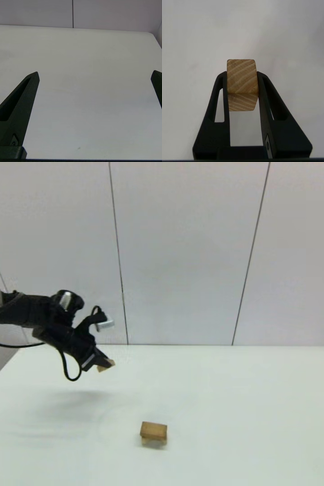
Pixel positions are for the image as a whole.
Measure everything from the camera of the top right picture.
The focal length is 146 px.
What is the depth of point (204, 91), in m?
0.242
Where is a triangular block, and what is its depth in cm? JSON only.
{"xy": [242, 85], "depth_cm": 11.9}
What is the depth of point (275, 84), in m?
0.240
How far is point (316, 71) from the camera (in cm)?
23.7
